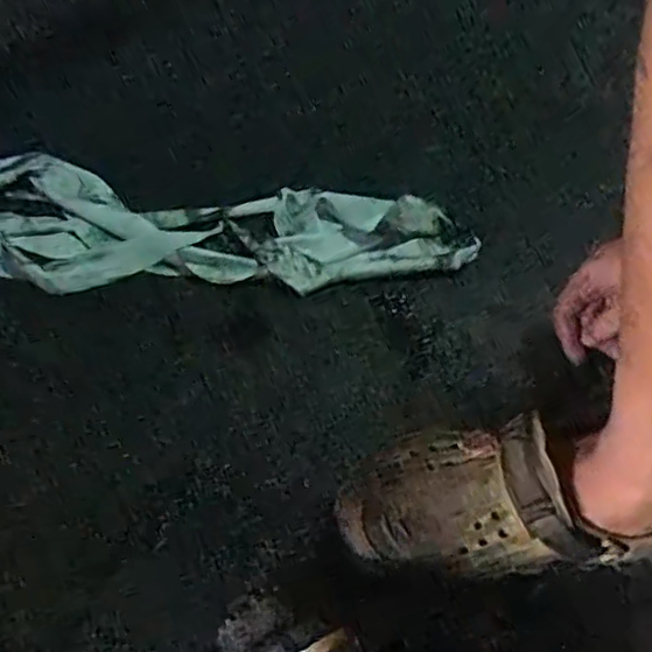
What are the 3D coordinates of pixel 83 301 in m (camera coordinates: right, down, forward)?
(-0.219, -0.021, 0.666)

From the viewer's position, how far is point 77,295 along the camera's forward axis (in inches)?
26.33

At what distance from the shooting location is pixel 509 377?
2.103ft

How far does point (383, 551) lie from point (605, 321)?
0.253m

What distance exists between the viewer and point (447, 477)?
0.512m

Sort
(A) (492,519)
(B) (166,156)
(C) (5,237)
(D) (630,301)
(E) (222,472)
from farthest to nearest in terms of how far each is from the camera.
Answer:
1. (B) (166,156)
2. (C) (5,237)
3. (E) (222,472)
4. (A) (492,519)
5. (D) (630,301)

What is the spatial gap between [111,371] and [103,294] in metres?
0.078

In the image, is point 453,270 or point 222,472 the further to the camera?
point 453,270

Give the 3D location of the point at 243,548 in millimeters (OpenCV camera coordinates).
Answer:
(-66, 176, 571)

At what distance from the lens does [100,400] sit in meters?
0.627

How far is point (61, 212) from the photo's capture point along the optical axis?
71.8cm

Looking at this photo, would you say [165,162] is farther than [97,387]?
Yes

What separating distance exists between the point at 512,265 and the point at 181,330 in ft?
1.000

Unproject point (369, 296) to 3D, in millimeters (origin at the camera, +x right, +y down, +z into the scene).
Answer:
(39, -26, 679)

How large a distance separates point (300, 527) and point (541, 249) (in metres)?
0.334

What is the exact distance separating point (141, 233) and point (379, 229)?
0.224 m

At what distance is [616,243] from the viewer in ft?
1.887

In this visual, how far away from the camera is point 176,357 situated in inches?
25.38

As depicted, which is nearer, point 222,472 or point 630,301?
point 630,301

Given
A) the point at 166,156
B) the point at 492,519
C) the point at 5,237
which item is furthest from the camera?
the point at 166,156

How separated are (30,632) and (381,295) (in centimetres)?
39.9

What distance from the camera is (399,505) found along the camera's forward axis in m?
0.501

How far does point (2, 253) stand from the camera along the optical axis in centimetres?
67.9
